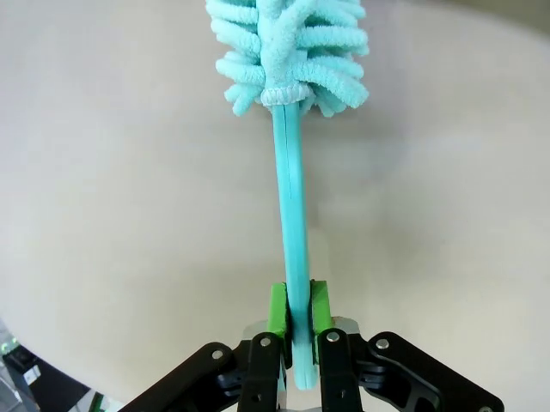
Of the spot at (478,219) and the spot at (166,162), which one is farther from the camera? The spot at (166,162)
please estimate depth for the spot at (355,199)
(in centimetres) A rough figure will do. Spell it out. Nineteen centimetres
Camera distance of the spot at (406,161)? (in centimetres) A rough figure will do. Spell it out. Seventeen centimetres
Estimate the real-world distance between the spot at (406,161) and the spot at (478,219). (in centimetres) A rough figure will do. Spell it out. Six centimetres
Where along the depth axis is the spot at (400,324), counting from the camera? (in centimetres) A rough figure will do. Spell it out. Twenty centimetres
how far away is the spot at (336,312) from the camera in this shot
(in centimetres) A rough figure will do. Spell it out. Twenty centimetres
